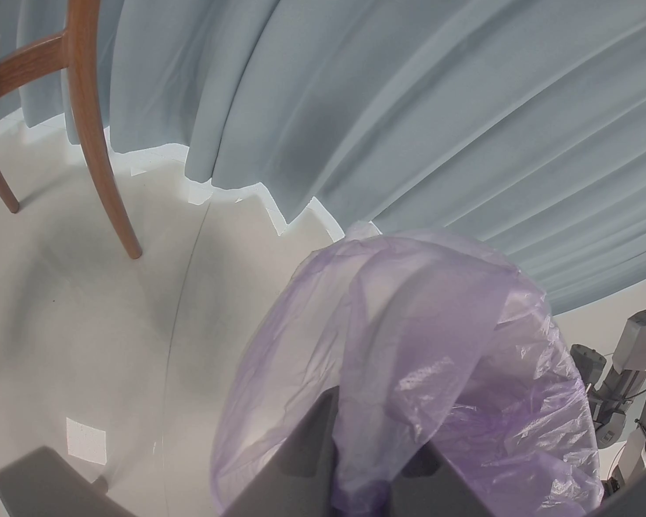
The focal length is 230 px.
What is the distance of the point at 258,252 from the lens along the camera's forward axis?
53.4cm

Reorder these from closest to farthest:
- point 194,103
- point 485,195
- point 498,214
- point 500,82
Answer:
point 500,82 < point 194,103 < point 485,195 < point 498,214

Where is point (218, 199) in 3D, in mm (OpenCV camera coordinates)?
(-257, -145, 534)

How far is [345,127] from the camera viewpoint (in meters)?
0.357

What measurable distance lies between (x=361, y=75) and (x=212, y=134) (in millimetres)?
285

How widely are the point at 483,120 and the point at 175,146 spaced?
68.7cm

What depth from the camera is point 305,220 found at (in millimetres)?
648

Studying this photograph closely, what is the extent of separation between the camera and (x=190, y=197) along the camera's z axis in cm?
49.7

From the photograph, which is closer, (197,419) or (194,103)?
(197,419)

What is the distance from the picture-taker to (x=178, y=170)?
505 millimetres

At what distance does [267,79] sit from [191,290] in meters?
0.400

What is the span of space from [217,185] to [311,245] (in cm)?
28.0

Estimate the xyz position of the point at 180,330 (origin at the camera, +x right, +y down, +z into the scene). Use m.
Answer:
(-0.269, 0.129, 0.381)

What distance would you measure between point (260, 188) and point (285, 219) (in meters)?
0.121

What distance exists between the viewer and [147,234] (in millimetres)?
416

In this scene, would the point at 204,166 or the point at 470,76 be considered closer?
the point at 470,76

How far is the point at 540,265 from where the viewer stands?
81.8cm

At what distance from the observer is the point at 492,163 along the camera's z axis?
0.442m

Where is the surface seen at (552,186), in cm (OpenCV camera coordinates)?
(63.5, -21.8, 43.3)

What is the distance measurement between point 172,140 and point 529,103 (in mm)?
831

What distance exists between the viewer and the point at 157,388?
0.316 m

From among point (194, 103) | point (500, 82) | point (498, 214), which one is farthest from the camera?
point (498, 214)

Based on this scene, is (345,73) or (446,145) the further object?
(446,145)
